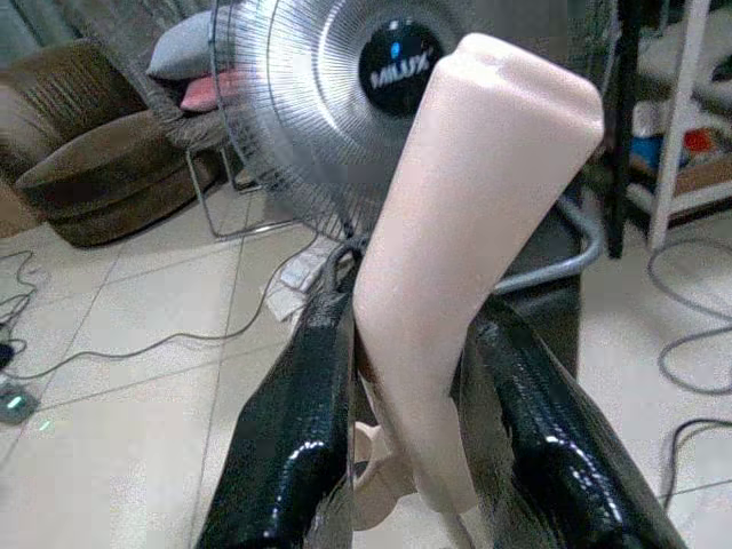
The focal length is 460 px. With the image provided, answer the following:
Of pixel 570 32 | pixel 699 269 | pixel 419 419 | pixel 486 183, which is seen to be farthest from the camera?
pixel 699 269

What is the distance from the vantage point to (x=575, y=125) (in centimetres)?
6.4

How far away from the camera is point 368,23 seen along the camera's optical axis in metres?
0.527

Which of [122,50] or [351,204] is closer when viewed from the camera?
[351,204]

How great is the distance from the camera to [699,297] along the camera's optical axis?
939 mm

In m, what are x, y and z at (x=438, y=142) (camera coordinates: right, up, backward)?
(0.010, 0.018, -0.067)

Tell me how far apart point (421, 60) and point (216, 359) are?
0.927m

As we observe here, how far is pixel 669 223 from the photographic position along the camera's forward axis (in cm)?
111.8

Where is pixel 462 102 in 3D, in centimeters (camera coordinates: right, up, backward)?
(1.3, 2.3, -6.4)

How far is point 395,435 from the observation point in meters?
0.092

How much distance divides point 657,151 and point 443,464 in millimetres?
1189

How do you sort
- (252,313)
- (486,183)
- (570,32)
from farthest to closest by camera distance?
1. (252,313)
2. (570,32)
3. (486,183)

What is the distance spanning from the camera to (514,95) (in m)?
0.063

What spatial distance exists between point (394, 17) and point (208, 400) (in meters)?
0.913

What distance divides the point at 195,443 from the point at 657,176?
1165 millimetres

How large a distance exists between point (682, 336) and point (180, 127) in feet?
4.635

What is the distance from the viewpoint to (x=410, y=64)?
51.3cm

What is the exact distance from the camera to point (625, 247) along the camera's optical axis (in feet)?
3.606

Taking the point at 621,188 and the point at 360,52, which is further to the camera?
the point at 621,188

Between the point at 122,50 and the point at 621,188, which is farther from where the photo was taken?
the point at 122,50

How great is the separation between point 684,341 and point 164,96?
58.29 inches

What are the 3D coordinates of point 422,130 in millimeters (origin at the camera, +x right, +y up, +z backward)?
(8, 21, -69)

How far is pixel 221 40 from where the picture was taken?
54.5 centimetres
